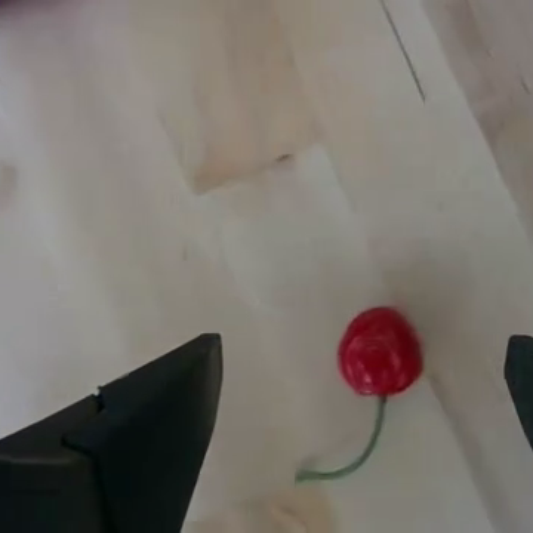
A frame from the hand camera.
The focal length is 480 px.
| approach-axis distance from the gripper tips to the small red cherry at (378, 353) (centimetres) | 2 |
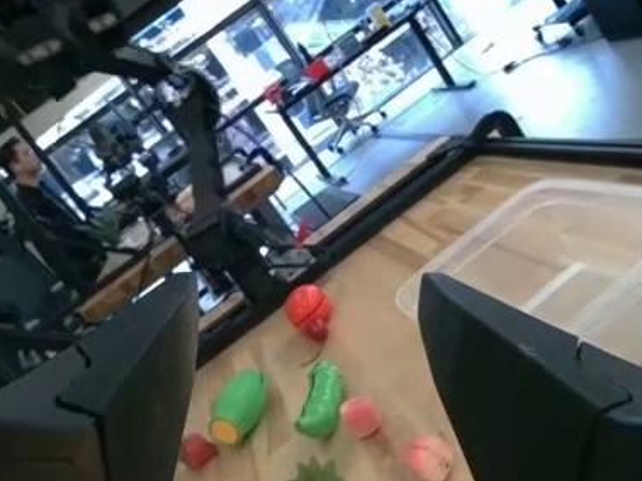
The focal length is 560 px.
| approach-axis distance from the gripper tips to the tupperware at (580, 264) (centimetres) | 30 |
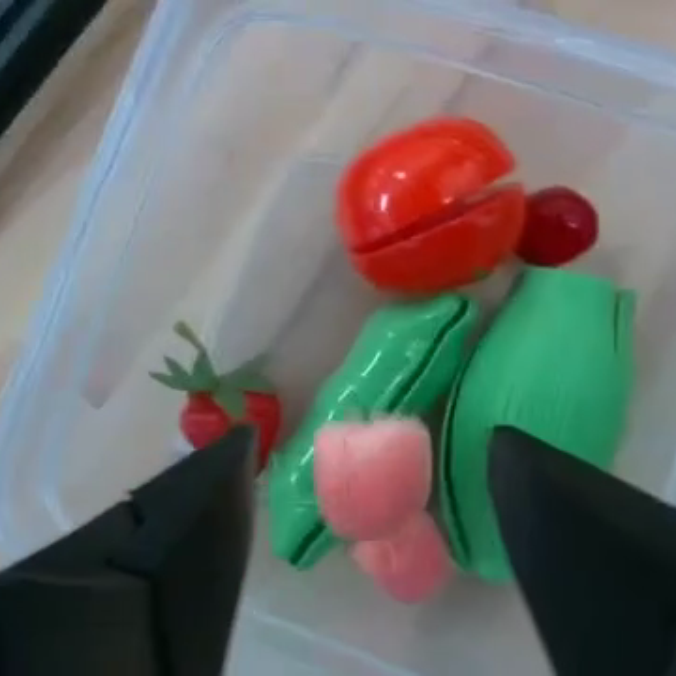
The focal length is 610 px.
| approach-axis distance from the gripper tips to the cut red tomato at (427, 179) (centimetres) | 10 |
